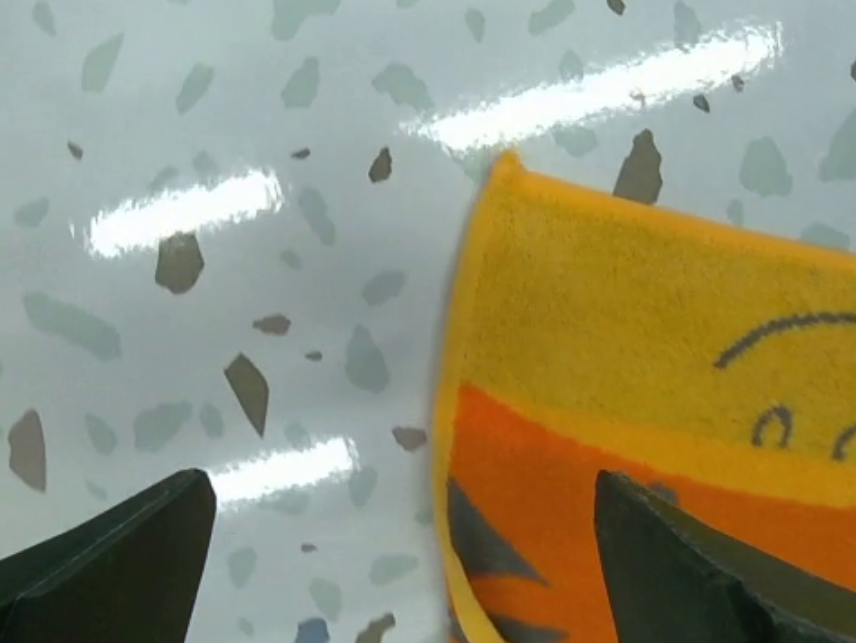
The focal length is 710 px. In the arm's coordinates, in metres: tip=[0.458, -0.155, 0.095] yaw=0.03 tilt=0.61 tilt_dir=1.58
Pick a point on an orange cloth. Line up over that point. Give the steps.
Orange cloth: pixel (802, 392)
Going straight down, the gripper lands at: (407, 388)
Error right in the image ≈ 0.129 m
Error up in the image ≈ -0.002 m
Image right, in the arm's axes = (cos(yaw), sin(yaw)) = (cos(0.03), sin(0.03)) = (1.000, 0.030)
Image up, in the arm's axes = (-sin(yaw), cos(yaw)) = (-0.030, 1.000)
Move = error right * image right + error up * image up = 0.129 * (1.000, 0.030) + (-0.002) * (-0.030, 1.000) = (0.129, 0.002) m
Goal = tip + move = (0.458, -0.155) + (0.129, 0.002) = (0.587, -0.153) m
Length of the move = sqrt(0.129^2 + 0.002^2) = 0.129 m
Lined up to begin with (within 0.02 m)? 0.129 >= 0.02, so no
